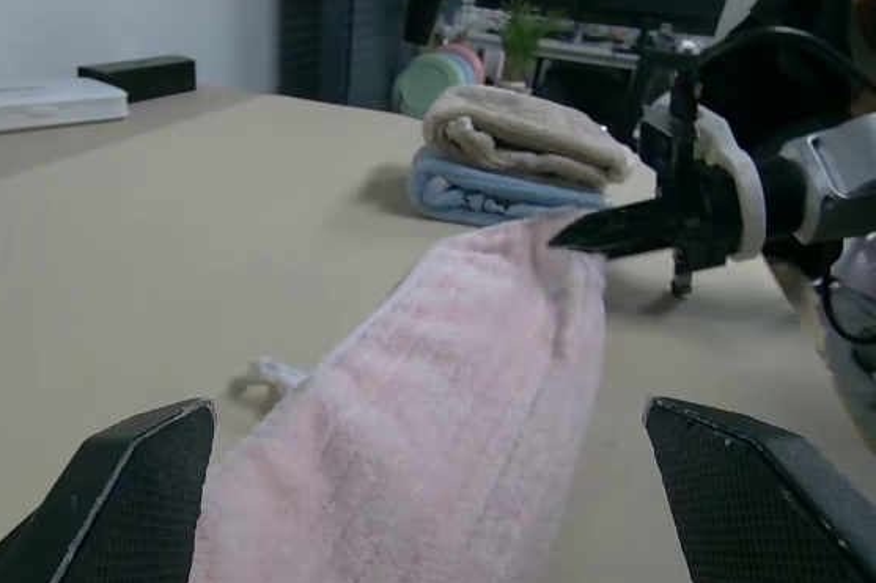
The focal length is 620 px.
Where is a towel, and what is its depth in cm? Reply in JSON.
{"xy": [378, 527], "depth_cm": 20.6}
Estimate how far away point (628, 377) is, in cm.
31.3
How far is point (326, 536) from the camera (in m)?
0.20
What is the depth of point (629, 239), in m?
0.39
